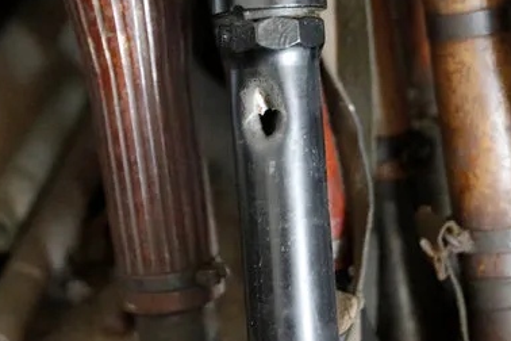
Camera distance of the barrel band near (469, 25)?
About 72.8 cm.
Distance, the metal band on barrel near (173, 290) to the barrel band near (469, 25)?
About 21.6 cm.
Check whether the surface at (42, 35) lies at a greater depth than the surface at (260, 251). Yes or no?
Yes.
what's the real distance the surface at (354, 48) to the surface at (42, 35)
About 23.2 cm.
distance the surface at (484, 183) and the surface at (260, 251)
About 15.1 cm.
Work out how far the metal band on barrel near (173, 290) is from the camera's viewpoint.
About 73.0 cm.
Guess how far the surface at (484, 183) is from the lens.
About 73.5 cm.
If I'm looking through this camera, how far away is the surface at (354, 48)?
About 77.4 cm.
